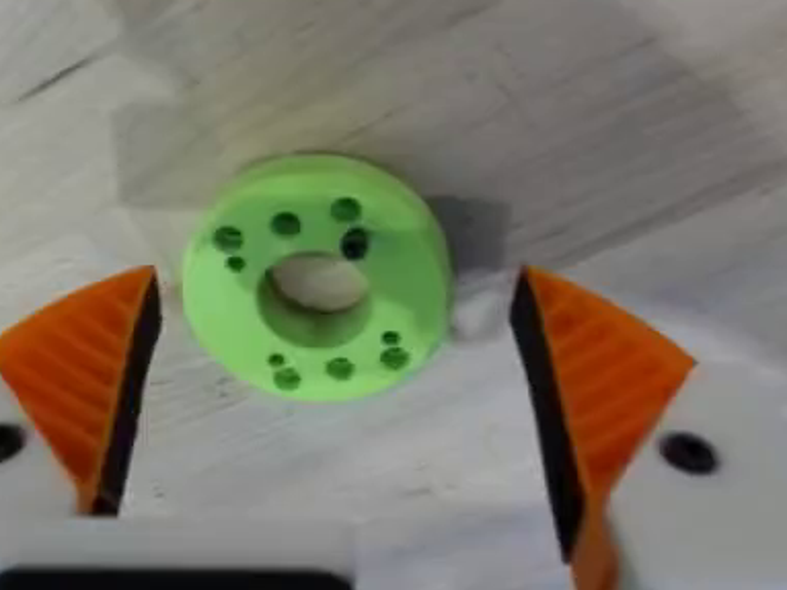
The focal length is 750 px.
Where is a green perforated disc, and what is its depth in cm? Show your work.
Position in the image: (317, 204)
Endpoints: (183, 278), (451, 278)
Apparent size = 451 - 183 = 268 px
Actual size: about 8.5 cm
Depth = focal length * actual size / apparent size = 750 * 8.5 / 268 = 23.8 cm
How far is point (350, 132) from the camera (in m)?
0.234
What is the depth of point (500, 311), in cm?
26.2
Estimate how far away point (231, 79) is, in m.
0.230
